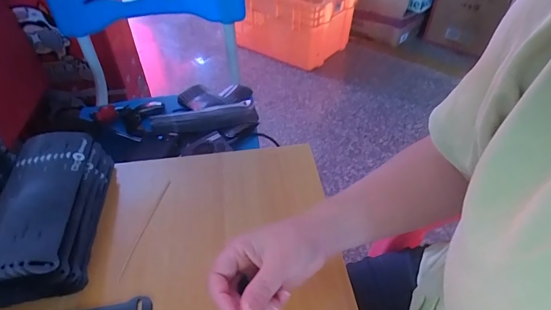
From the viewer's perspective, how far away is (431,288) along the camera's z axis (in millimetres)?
352

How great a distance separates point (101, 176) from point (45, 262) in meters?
0.17

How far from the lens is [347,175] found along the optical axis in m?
1.20

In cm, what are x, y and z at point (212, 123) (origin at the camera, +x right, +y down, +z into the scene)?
(-12.8, -6.5, 69.8)

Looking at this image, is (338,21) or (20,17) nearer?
(20,17)

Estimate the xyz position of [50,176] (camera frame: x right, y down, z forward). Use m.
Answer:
(-0.273, 0.026, 0.408)

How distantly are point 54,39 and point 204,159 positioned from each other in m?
1.05

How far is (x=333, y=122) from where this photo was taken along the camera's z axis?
150.0 centimetres

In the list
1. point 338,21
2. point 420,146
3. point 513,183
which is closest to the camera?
point 513,183

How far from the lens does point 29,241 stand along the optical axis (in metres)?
0.34

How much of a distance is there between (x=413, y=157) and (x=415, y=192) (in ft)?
0.14

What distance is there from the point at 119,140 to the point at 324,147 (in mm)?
823

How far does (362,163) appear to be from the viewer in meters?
1.26

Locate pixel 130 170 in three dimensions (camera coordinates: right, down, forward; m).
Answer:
(-0.217, 0.024, 0.508)

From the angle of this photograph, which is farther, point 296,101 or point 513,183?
point 296,101

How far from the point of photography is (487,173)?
21.5 cm

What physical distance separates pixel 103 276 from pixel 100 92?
66.5 cm

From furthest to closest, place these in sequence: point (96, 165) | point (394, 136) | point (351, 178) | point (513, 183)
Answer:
point (394, 136), point (351, 178), point (96, 165), point (513, 183)

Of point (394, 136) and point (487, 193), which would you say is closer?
point (487, 193)

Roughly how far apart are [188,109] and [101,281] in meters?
0.45

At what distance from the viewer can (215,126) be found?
0.69 metres

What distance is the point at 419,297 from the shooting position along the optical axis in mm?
360

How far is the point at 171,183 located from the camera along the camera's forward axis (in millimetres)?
470
